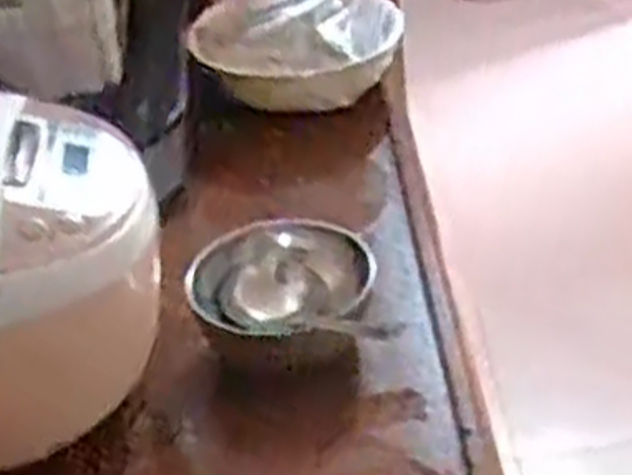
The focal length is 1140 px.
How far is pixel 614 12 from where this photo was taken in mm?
2523

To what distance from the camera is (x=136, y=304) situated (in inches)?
24.54

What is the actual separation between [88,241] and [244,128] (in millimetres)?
376

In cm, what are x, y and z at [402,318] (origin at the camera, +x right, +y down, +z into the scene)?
(5.8, 5.4, 76.9)

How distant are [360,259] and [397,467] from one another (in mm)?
152

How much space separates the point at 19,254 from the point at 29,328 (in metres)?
0.040

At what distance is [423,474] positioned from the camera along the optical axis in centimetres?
68.0

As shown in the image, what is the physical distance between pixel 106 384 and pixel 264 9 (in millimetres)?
504

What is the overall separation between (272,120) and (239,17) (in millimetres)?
105

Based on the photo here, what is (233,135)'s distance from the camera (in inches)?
38.61

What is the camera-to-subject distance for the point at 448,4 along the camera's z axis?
8.980 feet

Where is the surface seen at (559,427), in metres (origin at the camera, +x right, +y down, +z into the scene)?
(0.437, 0.341, 2.021)

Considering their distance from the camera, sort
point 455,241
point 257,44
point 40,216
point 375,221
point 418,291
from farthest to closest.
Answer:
point 455,241
point 257,44
point 375,221
point 418,291
point 40,216

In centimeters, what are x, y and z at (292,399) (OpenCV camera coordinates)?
(-1.5, 10.3, 72.7)

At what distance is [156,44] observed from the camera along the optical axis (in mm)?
960

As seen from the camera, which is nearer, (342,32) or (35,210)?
(35,210)

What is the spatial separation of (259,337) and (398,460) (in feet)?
0.404

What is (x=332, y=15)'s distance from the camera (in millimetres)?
1030

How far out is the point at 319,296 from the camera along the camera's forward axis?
79.0cm

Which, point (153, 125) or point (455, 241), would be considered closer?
point (153, 125)

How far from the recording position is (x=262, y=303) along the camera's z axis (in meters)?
0.785

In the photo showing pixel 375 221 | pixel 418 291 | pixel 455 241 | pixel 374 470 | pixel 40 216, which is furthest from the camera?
pixel 455 241

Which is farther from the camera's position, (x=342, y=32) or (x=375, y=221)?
(x=342, y=32)
